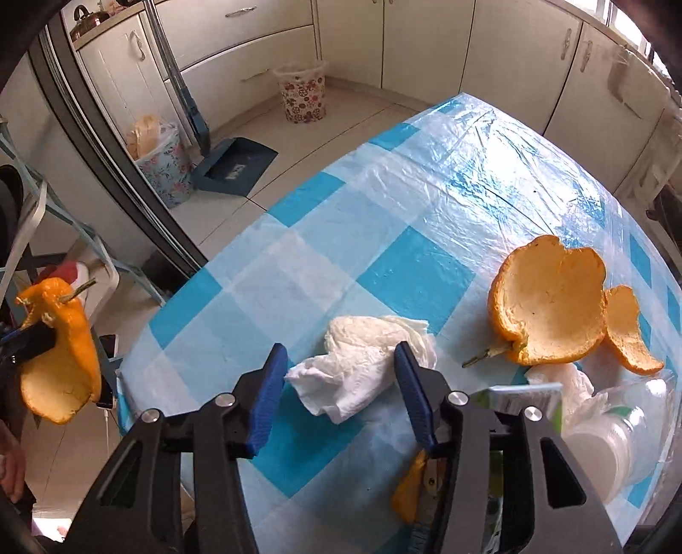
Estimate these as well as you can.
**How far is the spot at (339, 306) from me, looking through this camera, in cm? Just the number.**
13.8

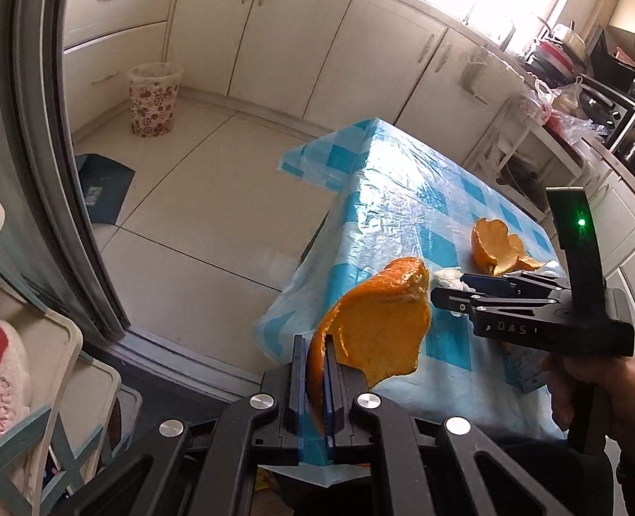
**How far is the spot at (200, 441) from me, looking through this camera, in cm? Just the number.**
6.2

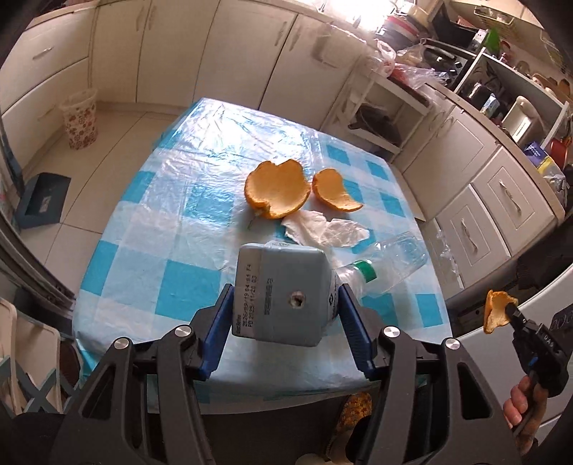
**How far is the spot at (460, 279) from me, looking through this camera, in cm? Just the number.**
60.6

